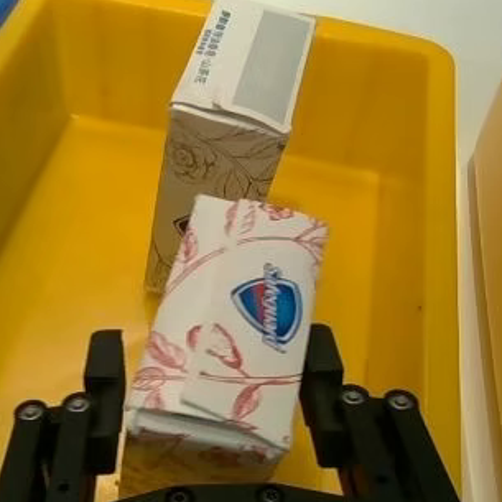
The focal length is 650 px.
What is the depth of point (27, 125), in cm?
27.4
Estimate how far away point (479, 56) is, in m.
0.378
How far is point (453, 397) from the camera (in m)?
0.177
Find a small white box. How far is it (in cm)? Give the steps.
Location: (234, 99)
Edge pixels: (167, 137), (277, 165)
Size in pixels = sqrt((277 - 167)^2 + (165 - 137)^2) = 114 px
Physical size: about 3.4 cm
Distance from the camera = focal length * physical size / size in pixels = 650 * 3.4 / 114 = 19.4 cm
